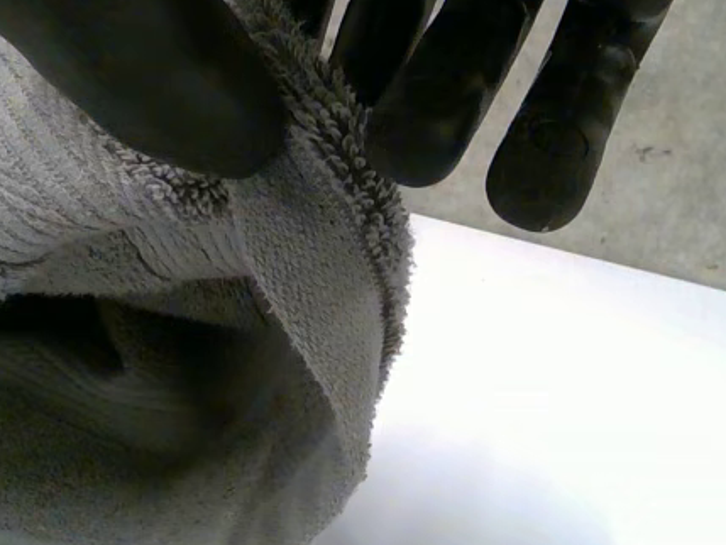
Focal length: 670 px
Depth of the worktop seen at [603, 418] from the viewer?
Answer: 34.7 cm
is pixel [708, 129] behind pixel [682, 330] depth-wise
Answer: Yes
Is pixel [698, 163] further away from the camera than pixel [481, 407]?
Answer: Yes
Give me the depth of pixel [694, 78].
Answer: 57.8 cm
